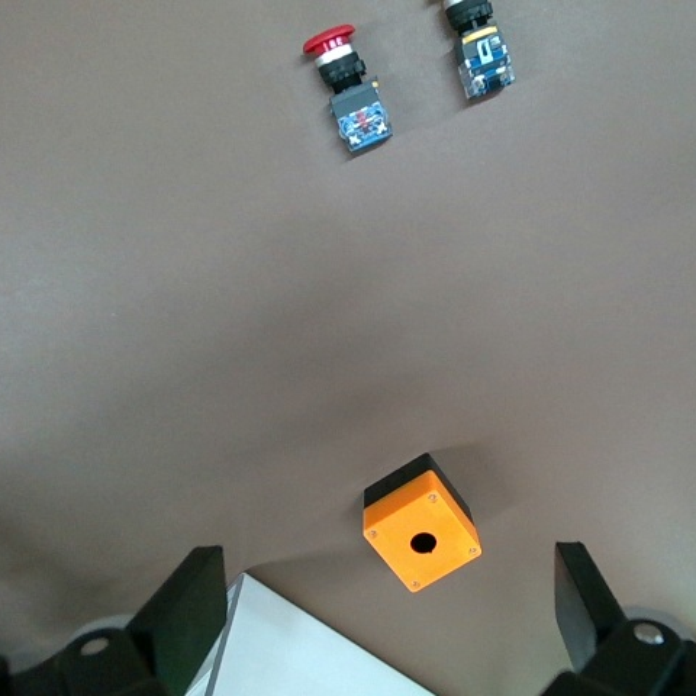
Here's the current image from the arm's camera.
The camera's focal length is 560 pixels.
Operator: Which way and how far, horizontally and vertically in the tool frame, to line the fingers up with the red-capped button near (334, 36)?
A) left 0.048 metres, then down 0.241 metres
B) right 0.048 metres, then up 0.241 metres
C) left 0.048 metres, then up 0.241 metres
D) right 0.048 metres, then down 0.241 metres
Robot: C
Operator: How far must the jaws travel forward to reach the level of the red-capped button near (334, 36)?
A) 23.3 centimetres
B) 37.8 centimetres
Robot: A
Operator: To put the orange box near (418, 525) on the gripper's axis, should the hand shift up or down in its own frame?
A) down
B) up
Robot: A
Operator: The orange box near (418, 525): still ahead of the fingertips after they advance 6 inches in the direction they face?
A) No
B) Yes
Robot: B
